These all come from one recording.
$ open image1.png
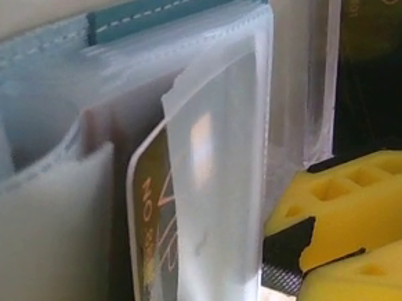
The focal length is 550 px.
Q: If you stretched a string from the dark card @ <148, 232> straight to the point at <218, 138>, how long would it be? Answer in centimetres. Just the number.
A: 2.9
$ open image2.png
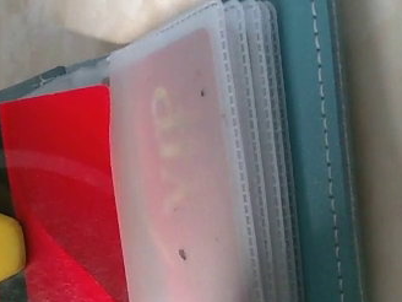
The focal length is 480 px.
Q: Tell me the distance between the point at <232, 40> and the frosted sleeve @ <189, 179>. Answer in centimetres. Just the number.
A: 3.0
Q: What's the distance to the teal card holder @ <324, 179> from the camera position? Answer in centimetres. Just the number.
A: 8.9
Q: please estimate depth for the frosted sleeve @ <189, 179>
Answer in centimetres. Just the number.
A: 10.3
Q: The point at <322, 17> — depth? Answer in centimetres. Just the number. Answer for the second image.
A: 8.6
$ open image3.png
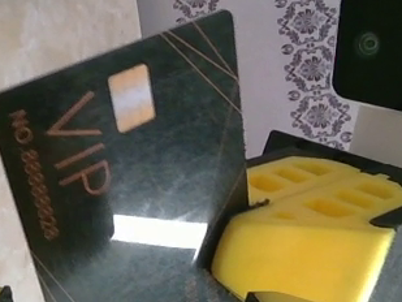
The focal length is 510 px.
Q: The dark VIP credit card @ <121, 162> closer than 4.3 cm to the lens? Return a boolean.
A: False
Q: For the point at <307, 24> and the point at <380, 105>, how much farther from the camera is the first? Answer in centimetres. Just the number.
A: 46.7
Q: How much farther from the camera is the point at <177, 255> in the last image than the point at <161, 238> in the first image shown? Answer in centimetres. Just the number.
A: 3.1
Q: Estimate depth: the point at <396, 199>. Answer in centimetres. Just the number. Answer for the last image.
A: 14.5
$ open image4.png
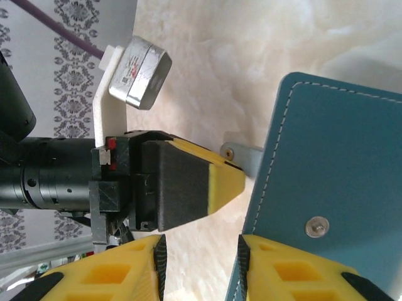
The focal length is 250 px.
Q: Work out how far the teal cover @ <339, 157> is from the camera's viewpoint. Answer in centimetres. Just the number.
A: 8.7
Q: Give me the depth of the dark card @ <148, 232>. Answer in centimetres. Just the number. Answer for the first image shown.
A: 7.7
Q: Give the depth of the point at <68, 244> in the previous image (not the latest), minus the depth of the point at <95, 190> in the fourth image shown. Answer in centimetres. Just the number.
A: -5.2
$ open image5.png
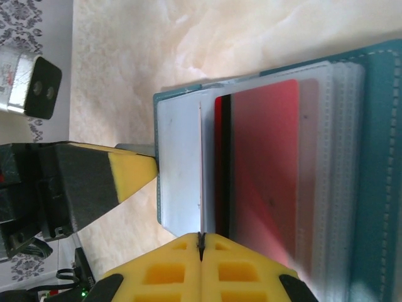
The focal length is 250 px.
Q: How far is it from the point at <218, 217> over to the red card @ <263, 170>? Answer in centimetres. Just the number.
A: 4.4
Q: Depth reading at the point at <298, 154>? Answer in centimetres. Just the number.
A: 9.3
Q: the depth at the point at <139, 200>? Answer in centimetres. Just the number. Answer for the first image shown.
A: 7.3
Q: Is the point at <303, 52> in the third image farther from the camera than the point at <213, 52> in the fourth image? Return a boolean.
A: True
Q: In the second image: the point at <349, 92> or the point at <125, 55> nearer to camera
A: point at <349, 92>
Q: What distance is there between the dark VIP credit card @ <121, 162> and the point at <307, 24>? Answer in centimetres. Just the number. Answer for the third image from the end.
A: 60.0
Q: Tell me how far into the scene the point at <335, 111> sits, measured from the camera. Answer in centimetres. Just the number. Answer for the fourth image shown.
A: 8.4
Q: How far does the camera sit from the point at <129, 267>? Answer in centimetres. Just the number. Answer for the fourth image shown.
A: 6.8
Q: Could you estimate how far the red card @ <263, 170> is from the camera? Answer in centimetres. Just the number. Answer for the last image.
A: 10.7
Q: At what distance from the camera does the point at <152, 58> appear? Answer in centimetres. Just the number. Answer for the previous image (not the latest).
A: 15.2
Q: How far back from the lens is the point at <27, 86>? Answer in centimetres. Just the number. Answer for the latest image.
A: 15.7
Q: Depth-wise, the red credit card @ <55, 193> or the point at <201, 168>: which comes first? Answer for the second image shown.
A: point at <201, 168>
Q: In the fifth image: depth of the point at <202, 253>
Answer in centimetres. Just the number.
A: 7.5
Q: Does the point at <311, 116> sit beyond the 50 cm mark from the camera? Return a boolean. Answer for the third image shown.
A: True
